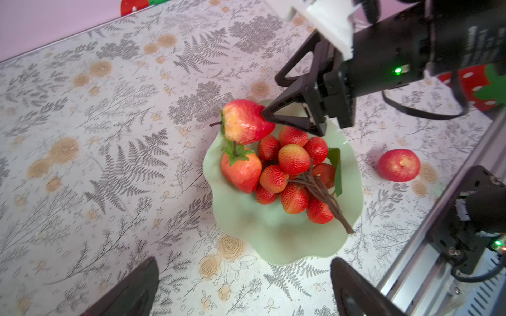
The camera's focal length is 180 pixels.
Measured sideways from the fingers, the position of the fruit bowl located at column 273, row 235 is 3.9 centimetres to the right.
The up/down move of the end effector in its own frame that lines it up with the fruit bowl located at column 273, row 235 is 10.7 centimetres down.
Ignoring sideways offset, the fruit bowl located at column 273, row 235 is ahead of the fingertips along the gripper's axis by 11.7 centimetres.
